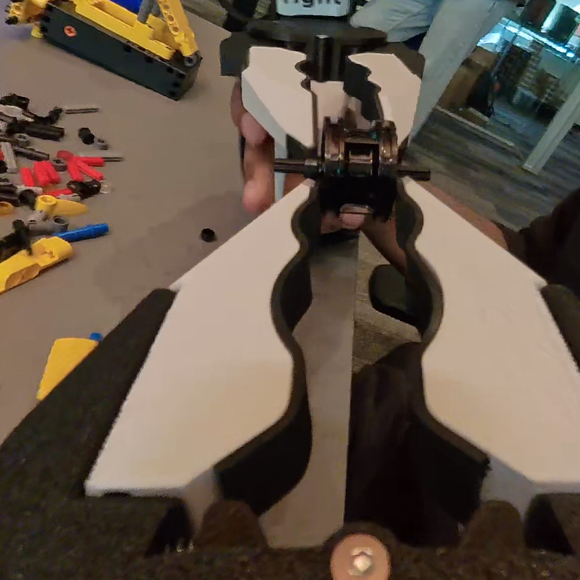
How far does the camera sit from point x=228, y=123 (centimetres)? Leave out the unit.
41.7

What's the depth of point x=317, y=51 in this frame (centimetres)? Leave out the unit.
23.6

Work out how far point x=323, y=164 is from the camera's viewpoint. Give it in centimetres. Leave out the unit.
13.9

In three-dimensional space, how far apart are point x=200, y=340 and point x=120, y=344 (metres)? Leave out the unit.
0.013

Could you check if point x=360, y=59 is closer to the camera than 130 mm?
No.

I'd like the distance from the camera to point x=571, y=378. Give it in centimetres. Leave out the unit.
7.4

